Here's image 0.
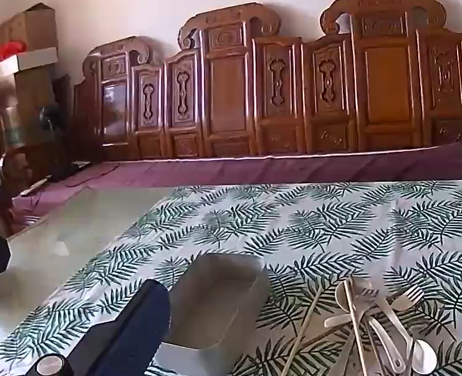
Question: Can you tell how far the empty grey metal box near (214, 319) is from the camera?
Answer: 54.0 cm

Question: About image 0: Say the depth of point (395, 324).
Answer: 43.0 cm

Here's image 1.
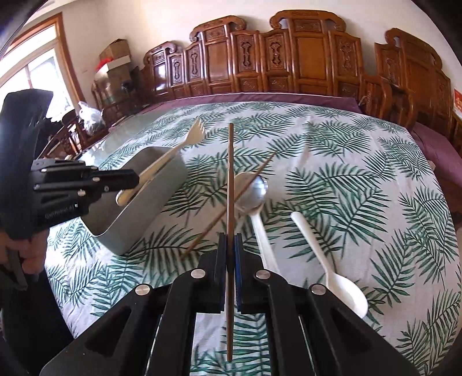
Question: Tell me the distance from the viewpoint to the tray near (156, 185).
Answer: 25.8 cm

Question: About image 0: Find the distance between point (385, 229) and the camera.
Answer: 67.5 cm

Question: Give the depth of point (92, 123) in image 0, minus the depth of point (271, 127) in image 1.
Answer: 171.7 cm

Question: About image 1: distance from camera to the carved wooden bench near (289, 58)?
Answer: 86.4 cm

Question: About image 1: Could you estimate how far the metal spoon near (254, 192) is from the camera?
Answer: 23.5 cm

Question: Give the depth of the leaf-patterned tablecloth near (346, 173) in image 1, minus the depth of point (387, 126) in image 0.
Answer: -116.0 cm

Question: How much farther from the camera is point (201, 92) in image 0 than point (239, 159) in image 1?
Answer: 143.8 cm

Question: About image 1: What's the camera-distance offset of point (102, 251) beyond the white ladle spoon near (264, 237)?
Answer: 4.8 cm

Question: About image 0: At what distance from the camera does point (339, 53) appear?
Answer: 146.3 cm

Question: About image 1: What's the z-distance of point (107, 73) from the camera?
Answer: 121.7 cm

